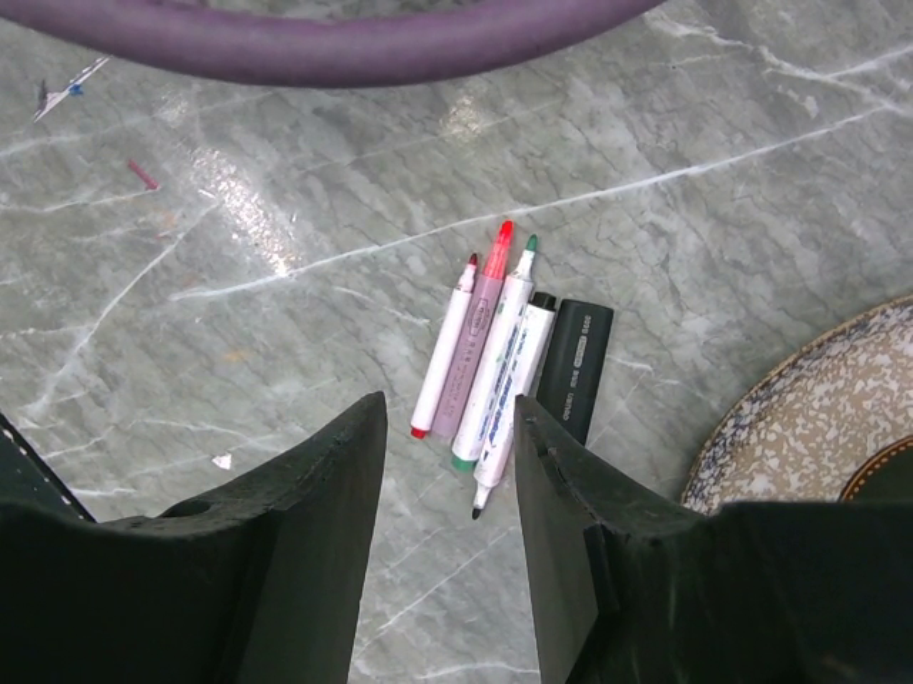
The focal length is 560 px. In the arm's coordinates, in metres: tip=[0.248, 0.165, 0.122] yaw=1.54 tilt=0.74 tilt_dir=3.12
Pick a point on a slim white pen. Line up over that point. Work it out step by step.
Slim white pen: pixel (442, 356)
Where the gripper would land: (460, 349)
Error right in the image ≈ -0.008 m
Error up in the image ≈ -0.003 m
Image right, in the arm's axes = (cos(yaw), sin(yaw)) = (cos(1.54), sin(1.54)) = (0.031, 1.000)
Image up, in the arm's axes = (-sin(yaw), cos(yaw)) = (-1.000, 0.031)
Move = error right × image right + error up × image up = -0.008 × (0.031, 1.000) + (-0.003) × (-1.000, 0.031) = (0.003, -0.008) m
New position = tip + move = (0.248, 0.165) + (0.003, -0.008) = (0.251, 0.157) m
Length of the move = √(0.003² + (-0.008)²) = 0.009 m
Lined up already (within 0.02 m)? 0.009 < 0.02, so yes
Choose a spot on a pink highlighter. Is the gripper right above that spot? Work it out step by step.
Pink highlighter: pixel (490, 284)
Where the gripper would land: (460, 349)
Error right in the image ≈ 0.013 m
Error up in the image ≈ 0.029 m
Image right, in the arm's axes = (cos(yaw), sin(yaw)) = (cos(1.54), sin(1.54)) = (0.031, 1.000)
Image up, in the arm's axes = (-sin(yaw), cos(yaw)) = (-1.000, 0.031)
Move = error right × image right + error up × image up = 0.013 × (0.031, 1.000) + 0.029 × (-1.000, 0.031) = (-0.029, 0.014) m
New position = tip + move = (0.248, 0.165) + (-0.029, 0.014) = (0.219, 0.179) m
Length of the move = √((-0.029)² + 0.014²) = 0.032 m
Lined up (within 0.02 m)? 0.032 ≥ 0.02, so no
